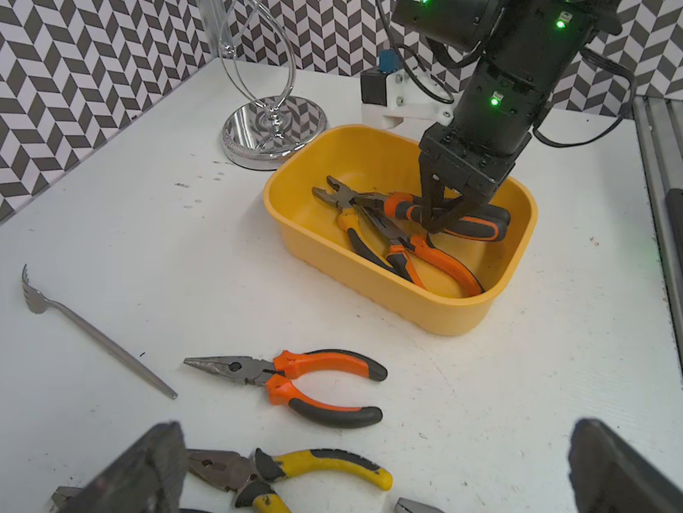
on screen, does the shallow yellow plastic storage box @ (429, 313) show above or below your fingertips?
above

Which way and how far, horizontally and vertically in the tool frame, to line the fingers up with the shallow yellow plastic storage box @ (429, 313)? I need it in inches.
right by 2.3in; down by 5.5in

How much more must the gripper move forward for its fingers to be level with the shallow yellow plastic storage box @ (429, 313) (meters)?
0.196m

